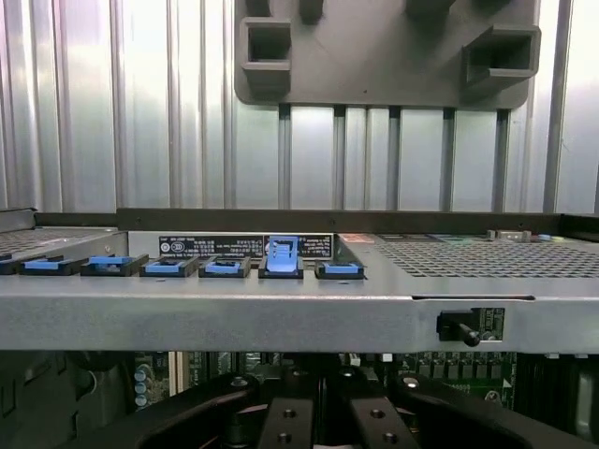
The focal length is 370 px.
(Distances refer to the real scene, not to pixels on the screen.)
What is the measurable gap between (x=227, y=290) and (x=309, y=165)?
0.569 ft

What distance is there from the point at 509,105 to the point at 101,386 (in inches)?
13.22

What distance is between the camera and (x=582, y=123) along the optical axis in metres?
0.268

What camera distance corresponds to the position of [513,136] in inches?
10.59

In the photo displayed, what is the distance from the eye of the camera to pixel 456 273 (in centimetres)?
13.6

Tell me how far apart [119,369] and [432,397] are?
0.751ft

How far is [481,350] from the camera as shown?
107 millimetres

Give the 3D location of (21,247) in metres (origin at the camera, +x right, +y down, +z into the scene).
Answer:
(-0.135, 0.009, 0.178)

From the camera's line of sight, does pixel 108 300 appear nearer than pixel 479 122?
Yes

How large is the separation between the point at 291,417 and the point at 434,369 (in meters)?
0.210

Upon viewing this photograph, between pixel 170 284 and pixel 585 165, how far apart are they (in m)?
0.304

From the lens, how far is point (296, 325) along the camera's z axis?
0.342 feet

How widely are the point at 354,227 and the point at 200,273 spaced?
15.1cm

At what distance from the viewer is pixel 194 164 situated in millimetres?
266

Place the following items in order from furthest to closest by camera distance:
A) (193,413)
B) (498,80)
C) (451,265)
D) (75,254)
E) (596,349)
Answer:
(498,80), (75,254), (451,265), (596,349), (193,413)

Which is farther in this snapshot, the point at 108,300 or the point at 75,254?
the point at 75,254

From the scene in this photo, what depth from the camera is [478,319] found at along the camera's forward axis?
106 millimetres

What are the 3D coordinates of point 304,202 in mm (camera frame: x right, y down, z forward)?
(4, -19, 269)

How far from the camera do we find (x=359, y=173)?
26.9 cm

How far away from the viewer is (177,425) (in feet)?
0.272

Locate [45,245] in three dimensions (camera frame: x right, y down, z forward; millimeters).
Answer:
(-129, 9, 186)

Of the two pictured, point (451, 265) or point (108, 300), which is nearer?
point (108, 300)

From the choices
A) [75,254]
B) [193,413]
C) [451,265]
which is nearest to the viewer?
[193,413]
